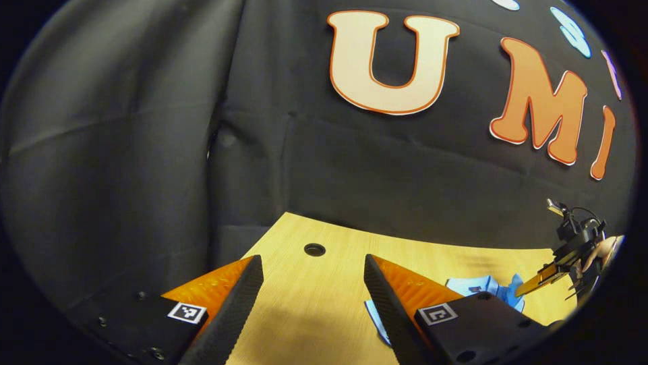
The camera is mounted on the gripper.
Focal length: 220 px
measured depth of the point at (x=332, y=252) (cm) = 52.3
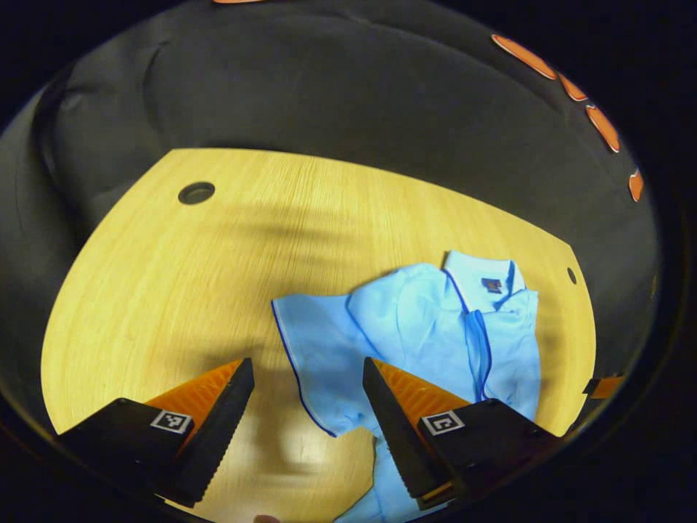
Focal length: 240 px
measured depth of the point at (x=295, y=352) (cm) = 18.8
